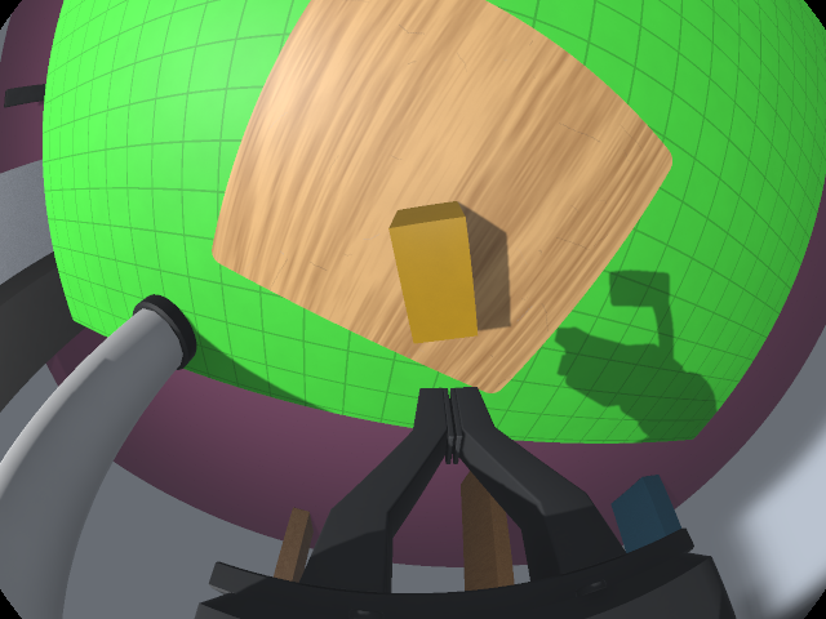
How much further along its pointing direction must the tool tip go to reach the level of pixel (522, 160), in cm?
about 14.4 centimetres
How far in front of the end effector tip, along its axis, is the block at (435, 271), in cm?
about 9.8 centimetres
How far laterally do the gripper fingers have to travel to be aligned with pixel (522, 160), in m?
0.064 metres right
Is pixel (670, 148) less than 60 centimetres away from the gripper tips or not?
yep
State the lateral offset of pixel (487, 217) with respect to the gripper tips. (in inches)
1.6 inches right
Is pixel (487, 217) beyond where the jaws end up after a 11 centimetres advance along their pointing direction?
yep
